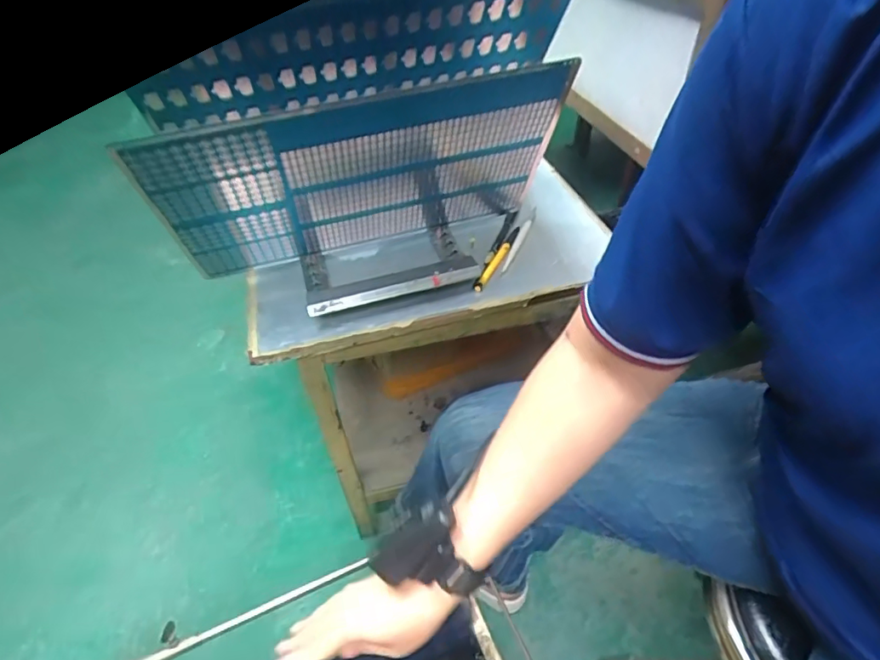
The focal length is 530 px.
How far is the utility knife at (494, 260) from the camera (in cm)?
66.0
